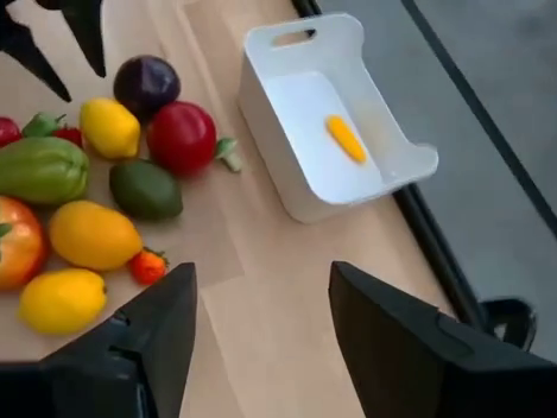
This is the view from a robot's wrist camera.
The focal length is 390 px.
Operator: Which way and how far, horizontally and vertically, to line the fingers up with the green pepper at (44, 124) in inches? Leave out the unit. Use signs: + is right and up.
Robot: (-7.3, 0.3)
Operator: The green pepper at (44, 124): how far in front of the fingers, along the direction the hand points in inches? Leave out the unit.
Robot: 11.1
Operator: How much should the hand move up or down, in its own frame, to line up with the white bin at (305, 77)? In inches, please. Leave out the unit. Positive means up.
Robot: 1.8
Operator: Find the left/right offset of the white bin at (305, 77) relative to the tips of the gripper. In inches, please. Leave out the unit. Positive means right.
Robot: 3.3
